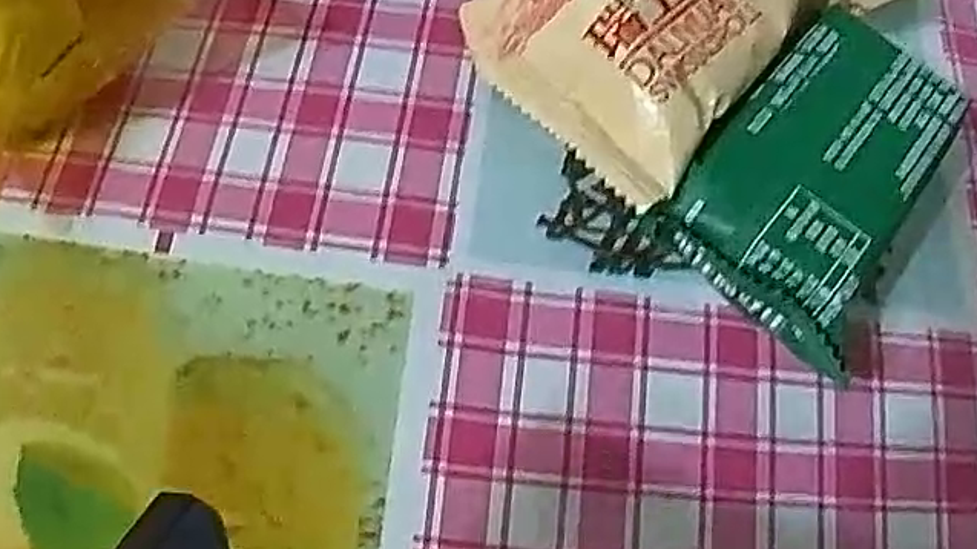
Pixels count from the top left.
[request] Would panning the wrist camera slightly right bring the green foil pack nearer the image centre?
[reply] Yes
[request] Say someone nudges the green foil pack straight away from the middle of the picture. Would it slide left or right?
[reply] Right
